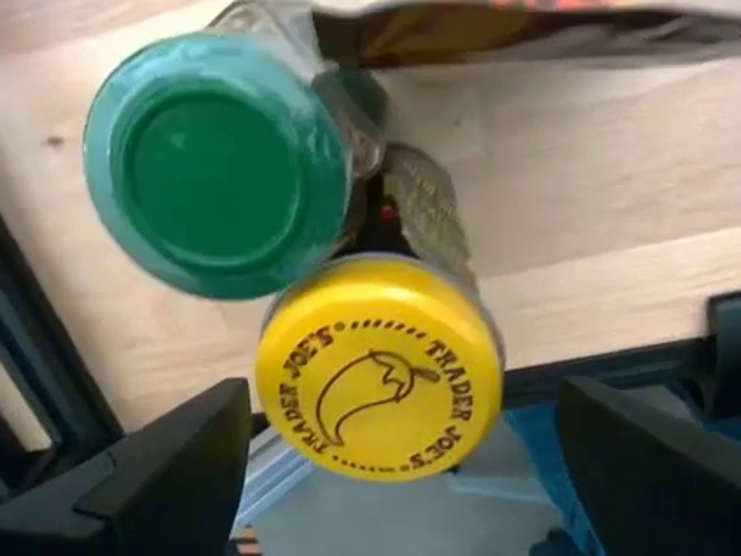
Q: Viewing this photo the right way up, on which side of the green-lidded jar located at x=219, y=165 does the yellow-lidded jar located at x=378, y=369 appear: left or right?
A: right
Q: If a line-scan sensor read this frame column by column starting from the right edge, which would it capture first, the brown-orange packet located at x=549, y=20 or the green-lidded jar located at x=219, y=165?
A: the brown-orange packet
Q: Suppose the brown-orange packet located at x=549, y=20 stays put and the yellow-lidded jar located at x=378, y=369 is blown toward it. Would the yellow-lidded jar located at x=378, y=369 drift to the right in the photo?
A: yes
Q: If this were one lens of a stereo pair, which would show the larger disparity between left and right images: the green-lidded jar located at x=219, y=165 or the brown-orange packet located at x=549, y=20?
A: the green-lidded jar
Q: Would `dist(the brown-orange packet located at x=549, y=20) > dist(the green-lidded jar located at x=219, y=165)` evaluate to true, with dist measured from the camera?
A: yes
